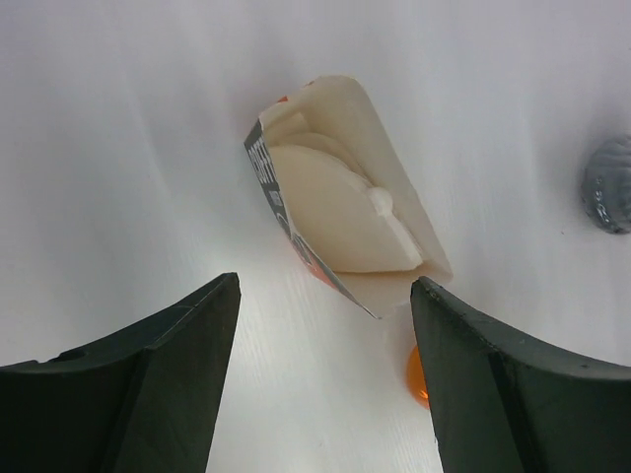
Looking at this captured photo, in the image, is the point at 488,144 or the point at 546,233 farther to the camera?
the point at 546,233

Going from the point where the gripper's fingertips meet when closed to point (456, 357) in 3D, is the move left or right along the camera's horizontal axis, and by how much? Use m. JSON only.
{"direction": "right", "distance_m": 0.034}

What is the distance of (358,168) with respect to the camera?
0.794 feet

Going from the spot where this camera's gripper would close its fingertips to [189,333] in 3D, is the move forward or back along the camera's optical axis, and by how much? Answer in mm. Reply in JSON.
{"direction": "back", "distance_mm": 51}

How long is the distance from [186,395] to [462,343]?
70 millimetres

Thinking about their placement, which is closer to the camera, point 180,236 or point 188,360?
point 188,360

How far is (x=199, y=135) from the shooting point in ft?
0.984

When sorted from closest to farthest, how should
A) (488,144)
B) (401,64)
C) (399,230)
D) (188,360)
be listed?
(188,360)
(399,230)
(401,64)
(488,144)

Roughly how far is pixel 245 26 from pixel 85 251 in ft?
0.698

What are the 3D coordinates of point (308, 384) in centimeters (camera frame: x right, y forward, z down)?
(-1.1, 35.3, 13.6)

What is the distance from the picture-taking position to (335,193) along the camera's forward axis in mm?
249

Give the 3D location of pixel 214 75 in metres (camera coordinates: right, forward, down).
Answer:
(-0.083, 0.298, -0.126)

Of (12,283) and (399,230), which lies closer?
(399,230)

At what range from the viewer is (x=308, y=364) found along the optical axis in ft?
1.150

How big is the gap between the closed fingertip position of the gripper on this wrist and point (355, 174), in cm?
11.1

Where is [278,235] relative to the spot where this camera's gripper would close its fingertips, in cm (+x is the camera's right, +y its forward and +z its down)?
(-3.7, 17.9, -2.1)

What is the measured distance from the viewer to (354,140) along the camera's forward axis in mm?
225

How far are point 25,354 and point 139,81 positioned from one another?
0.219 m

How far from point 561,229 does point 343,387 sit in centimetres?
29.5

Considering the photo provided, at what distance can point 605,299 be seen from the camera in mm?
459

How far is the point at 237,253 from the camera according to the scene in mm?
319

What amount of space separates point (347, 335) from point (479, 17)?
1.071 feet

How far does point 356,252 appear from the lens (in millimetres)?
252

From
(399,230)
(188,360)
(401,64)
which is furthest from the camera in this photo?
(401,64)

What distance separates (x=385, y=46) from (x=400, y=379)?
315 mm

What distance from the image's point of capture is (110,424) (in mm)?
63

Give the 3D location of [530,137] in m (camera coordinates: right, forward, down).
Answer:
(0.218, 0.397, -0.104)
